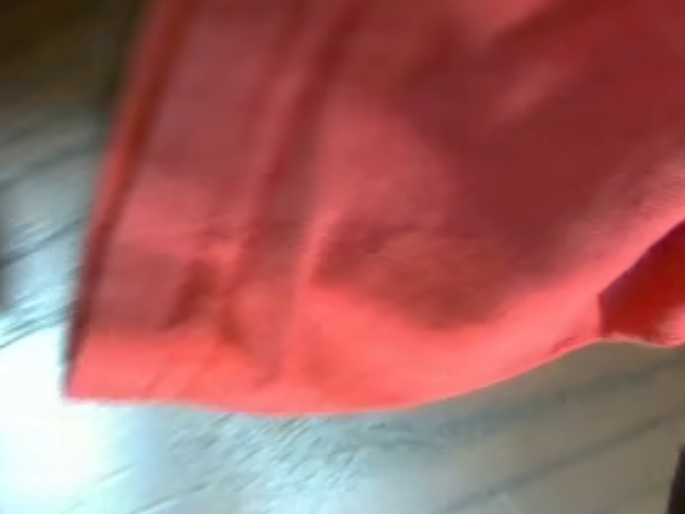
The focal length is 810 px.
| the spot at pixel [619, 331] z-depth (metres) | 0.136 |
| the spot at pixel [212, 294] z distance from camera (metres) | 0.123 |
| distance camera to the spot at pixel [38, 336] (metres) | 0.121 |
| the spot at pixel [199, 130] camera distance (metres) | 0.116 |
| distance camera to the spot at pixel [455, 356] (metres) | 0.131 |
